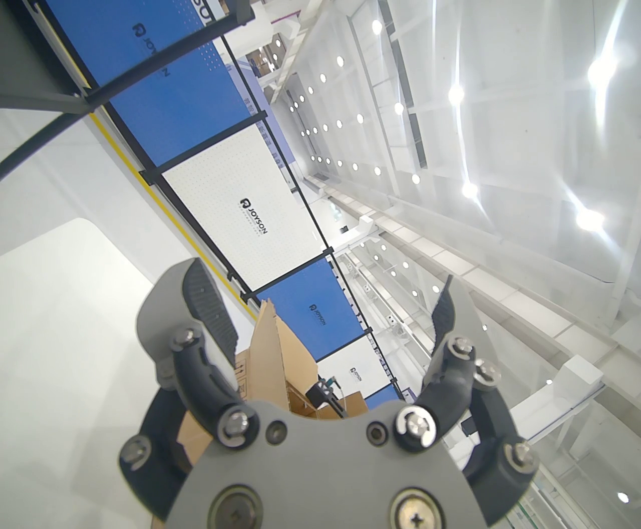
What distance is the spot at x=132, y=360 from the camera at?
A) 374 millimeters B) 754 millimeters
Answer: A)
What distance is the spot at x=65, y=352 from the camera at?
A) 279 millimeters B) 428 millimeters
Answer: A)
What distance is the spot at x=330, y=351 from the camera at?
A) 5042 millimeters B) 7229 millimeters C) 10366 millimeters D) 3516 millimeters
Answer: D)
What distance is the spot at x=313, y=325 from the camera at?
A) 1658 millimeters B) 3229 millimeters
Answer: B)
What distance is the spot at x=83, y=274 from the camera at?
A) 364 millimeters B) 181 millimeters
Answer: A)
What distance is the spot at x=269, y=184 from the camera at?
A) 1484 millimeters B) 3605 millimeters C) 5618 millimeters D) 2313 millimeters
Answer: D)
